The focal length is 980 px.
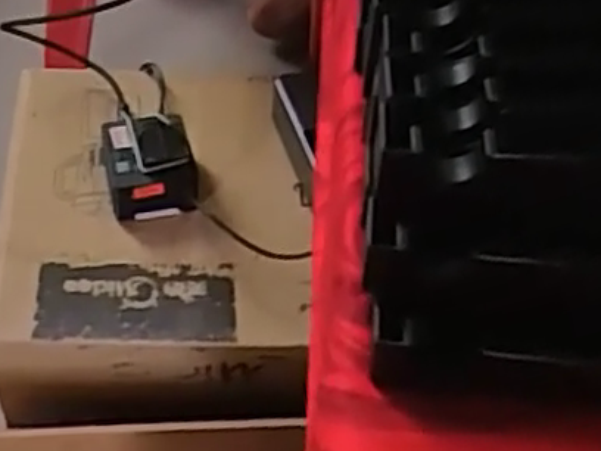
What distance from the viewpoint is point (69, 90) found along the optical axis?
3.020 feet

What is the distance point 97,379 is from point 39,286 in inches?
3.45

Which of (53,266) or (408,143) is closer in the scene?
(408,143)

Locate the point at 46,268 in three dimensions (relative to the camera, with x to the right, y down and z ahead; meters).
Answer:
(-0.206, 0.036, 0.784)

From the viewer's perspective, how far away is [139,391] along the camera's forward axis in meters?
0.794

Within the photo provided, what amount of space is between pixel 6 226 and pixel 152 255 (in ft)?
0.412

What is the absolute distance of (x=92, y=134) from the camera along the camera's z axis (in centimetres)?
87.5

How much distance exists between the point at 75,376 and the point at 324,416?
424 millimetres

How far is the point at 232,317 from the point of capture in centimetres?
78.2

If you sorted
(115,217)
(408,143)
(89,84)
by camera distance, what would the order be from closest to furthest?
(408,143) → (115,217) → (89,84)

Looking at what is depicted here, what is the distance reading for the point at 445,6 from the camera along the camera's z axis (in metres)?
0.429

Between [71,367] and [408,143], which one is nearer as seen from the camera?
[408,143]

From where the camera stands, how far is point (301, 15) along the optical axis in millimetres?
1305

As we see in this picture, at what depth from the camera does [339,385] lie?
39.5 centimetres

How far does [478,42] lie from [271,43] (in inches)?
38.22

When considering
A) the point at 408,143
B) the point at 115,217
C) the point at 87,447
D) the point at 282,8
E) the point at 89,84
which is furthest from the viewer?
the point at 282,8

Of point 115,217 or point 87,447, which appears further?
point 115,217

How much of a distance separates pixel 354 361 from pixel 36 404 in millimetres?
473

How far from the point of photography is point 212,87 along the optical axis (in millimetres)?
964

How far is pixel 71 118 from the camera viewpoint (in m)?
0.903

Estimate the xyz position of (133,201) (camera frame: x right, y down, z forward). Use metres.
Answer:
(-0.141, -0.020, 0.821)

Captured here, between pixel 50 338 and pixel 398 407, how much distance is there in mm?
421

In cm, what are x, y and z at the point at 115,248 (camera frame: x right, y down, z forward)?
(-15.4, 2.0, 81.1)
